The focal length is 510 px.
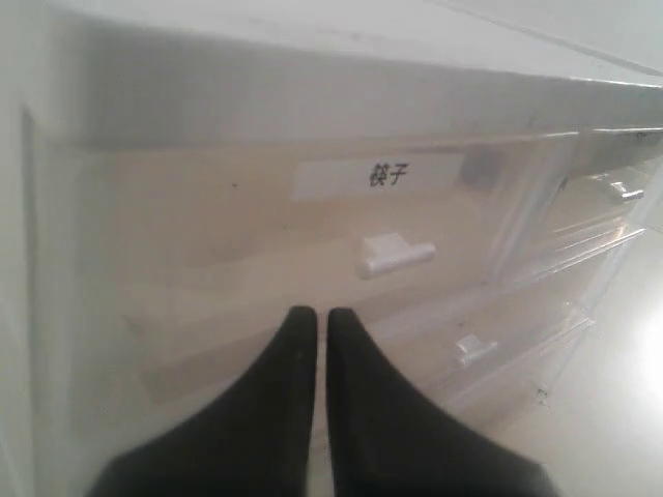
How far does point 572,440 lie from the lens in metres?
0.31

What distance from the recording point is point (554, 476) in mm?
285

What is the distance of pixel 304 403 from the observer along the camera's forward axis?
7.7 centimetres

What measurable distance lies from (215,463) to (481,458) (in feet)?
0.10

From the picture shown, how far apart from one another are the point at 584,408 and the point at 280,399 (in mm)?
334

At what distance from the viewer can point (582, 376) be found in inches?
14.59

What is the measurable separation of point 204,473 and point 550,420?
0.32 metres

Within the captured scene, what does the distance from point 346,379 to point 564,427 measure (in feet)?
0.97

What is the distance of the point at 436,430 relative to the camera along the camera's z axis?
2.63 inches

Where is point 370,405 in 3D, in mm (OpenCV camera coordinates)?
(6, 26, 74)

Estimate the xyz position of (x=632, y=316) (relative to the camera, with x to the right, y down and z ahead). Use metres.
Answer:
(0.274, 0.082, 0.465)

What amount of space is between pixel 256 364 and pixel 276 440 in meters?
0.03

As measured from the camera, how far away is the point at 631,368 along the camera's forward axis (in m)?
0.40

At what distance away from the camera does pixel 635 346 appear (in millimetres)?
423

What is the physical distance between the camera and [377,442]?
62 millimetres

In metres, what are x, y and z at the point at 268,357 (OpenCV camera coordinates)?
(-0.011, 0.023, 0.089)

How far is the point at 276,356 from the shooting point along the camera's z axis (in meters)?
0.09
